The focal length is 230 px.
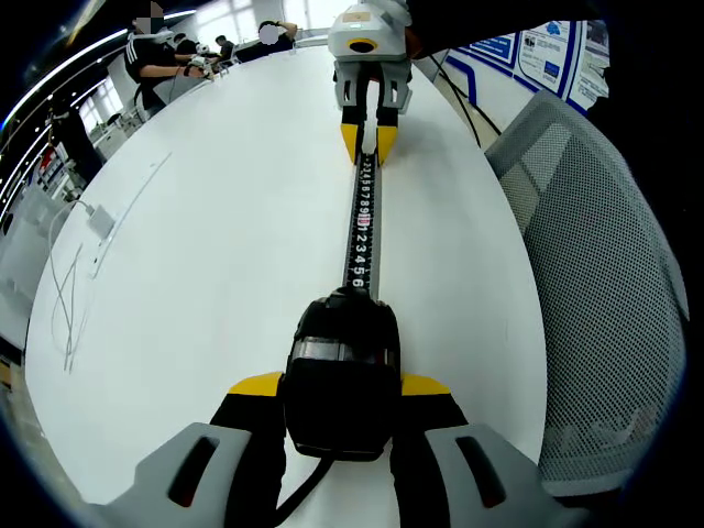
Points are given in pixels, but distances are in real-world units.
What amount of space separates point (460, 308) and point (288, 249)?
15.6 centimetres

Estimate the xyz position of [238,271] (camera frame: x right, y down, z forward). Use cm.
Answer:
(-9.8, 0.3, 19.3)

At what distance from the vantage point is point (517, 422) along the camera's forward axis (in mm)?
125

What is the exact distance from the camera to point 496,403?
0.451 ft

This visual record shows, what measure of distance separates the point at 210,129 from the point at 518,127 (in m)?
0.554

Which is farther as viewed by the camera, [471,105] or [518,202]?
[471,105]

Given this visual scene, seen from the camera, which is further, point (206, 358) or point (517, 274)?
point (517, 274)

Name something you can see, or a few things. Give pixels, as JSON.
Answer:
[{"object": "rigid tape measure case", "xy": [342, 351]}]

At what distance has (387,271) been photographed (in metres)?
0.192

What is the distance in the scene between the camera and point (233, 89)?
1.731 feet

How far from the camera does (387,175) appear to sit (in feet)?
0.811

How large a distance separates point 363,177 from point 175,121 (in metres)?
0.692

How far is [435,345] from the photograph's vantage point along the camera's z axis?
16.2cm

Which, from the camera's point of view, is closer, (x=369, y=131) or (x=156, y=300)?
(x=156, y=300)

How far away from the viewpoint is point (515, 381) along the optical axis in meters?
0.143

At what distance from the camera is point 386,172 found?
25.0cm

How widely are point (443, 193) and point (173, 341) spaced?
0.311m

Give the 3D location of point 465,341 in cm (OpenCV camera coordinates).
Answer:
(9.5, 5.9, 16.3)
